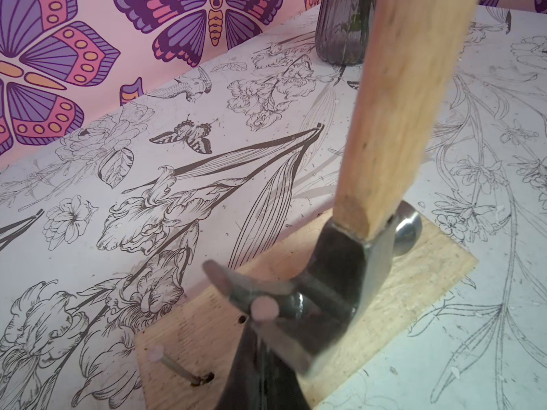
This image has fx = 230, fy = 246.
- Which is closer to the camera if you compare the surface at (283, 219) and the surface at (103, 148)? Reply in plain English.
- The surface at (283, 219) is closer to the camera.
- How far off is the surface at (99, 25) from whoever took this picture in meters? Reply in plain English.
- 0.324 m or so.
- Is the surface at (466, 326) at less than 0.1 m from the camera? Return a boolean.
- false
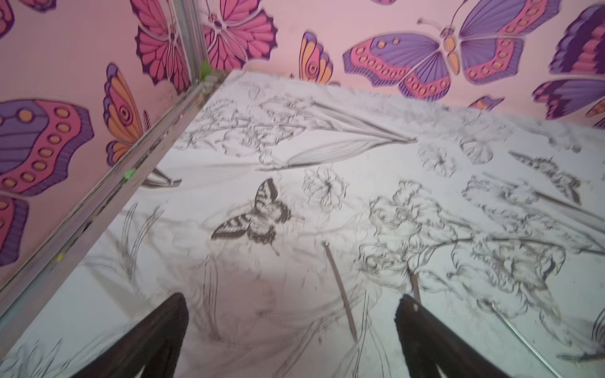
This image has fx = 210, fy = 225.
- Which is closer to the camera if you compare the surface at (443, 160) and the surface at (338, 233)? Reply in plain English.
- The surface at (338, 233) is closer to the camera.
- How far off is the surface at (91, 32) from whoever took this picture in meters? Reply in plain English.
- 0.249 m or so.
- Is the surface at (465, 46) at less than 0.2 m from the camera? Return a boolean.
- false
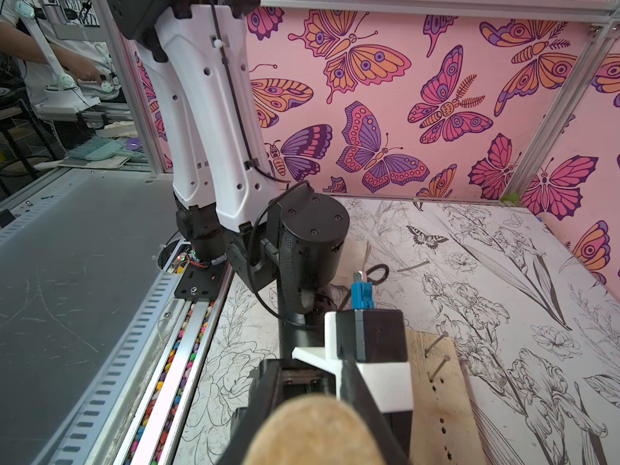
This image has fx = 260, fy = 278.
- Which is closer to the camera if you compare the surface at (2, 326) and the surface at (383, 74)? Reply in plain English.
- The surface at (2, 326) is closer to the camera.
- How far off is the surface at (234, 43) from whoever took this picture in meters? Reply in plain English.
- 0.215 m or so.
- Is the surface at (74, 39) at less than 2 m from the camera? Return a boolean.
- true
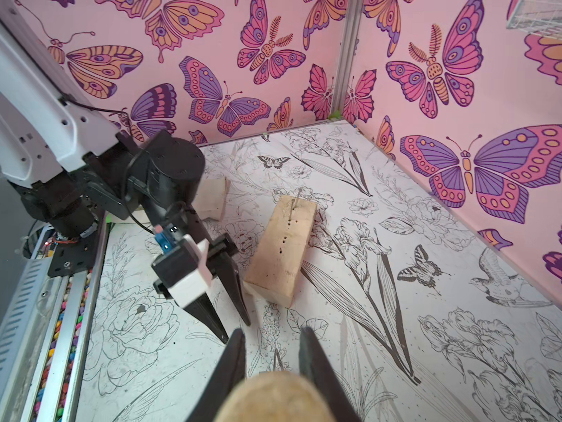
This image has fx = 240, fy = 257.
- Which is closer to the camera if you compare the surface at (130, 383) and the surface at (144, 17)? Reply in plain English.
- The surface at (130, 383) is closer to the camera.
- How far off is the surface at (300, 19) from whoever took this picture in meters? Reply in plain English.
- 0.662 m or so.
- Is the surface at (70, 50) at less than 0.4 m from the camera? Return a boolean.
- false
